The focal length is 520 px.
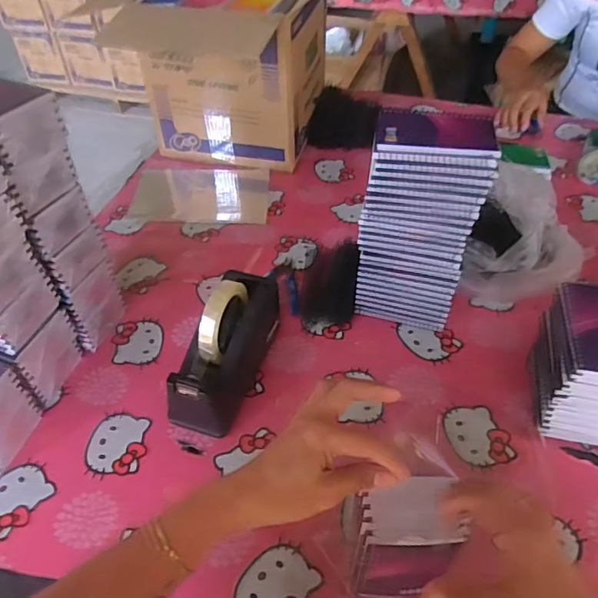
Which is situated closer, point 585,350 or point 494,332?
point 585,350

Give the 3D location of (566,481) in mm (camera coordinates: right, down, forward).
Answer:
(307, 209, 599)

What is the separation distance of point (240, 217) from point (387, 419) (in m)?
0.59

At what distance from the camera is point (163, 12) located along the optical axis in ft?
2.83

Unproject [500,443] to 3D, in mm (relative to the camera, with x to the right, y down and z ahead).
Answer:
(245, 175, 636)

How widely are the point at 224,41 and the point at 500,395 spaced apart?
711 mm

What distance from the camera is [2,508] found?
0.59 metres

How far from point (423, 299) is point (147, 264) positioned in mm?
456

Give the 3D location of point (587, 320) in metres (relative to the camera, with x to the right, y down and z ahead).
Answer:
(0.320, 0.024, 0.580)

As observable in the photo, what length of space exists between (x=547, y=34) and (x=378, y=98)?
44.2cm

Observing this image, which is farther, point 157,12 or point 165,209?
point 165,209

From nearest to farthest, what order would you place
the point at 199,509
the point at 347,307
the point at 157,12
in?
the point at 199,509 < the point at 347,307 < the point at 157,12

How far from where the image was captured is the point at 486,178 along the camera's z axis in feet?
1.86

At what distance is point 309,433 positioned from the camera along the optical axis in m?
0.39

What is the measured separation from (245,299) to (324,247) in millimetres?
247

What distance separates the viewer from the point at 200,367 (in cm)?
62.0

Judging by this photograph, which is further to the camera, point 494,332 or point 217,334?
point 494,332

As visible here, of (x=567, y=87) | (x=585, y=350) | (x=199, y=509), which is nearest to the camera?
(x=199, y=509)

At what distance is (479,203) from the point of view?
0.59m

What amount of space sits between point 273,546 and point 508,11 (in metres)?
2.08

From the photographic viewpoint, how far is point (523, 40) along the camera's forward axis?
1300mm

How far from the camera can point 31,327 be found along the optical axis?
0.61 meters

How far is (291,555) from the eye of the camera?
1.805 feet
